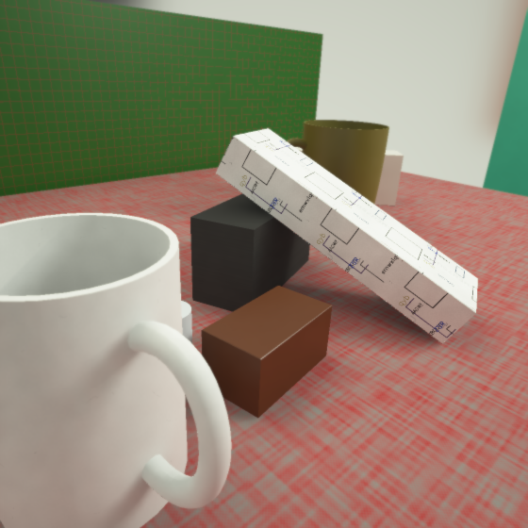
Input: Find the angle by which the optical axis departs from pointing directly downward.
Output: 66°
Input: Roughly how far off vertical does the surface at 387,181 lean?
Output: 0°
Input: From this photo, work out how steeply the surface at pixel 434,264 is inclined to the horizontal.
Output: 28°
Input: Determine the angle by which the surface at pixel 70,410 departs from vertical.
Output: 0°
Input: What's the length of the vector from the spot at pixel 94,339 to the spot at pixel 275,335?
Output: 11.5 cm
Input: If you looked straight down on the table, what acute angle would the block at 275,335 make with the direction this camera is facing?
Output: 36°
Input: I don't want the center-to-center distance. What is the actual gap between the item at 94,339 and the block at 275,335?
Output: 2.8 cm
